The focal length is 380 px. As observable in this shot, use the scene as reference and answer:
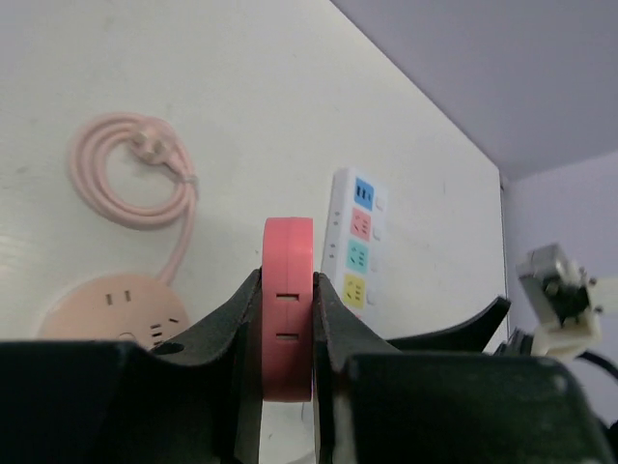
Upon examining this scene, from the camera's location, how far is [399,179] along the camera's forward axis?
0.594 m

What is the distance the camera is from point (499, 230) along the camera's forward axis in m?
0.817

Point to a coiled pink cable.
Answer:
(130, 169)

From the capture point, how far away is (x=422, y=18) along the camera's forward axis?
0.568 metres

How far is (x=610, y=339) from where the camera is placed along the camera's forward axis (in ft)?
2.238

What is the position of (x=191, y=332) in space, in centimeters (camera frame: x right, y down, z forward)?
(-2.6, 2.2, 8.4)

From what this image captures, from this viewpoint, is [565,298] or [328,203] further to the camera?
[328,203]

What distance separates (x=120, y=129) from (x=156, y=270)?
0.410 feet

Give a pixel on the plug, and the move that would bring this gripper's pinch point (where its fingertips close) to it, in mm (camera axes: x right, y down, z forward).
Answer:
[288,251], offset (0, -12, -29)

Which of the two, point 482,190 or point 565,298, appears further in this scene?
point 482,190

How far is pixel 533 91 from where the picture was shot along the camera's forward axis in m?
0.662

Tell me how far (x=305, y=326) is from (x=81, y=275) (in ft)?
0.845

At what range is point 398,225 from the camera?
0.567 meters

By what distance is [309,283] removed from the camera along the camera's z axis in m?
0.119

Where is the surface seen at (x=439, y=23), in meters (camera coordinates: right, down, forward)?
(0.202, -0.322, 0.572)

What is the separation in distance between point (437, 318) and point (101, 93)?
0.531m

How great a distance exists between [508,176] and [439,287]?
1.527ft

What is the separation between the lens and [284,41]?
0.481 m
